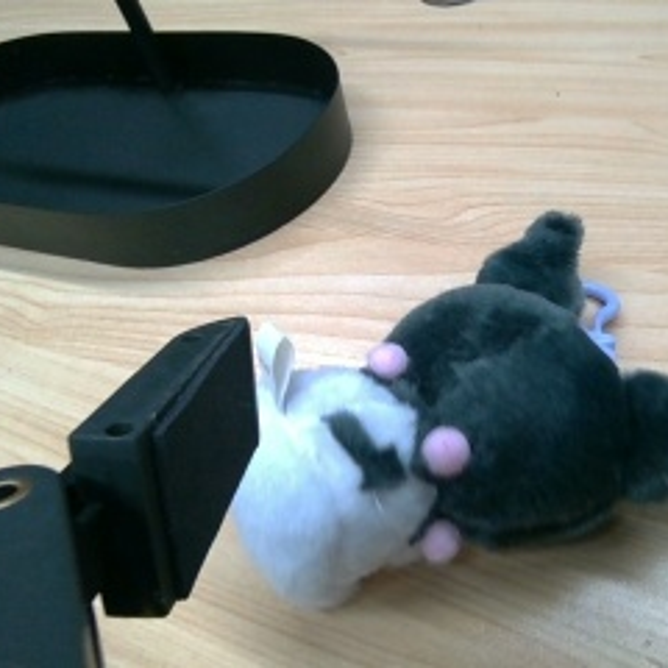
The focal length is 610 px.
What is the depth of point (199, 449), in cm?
7.6
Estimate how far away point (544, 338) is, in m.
0.149
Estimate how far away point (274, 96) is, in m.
0.342
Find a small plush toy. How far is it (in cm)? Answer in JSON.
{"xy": [457, 430], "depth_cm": 13.9}
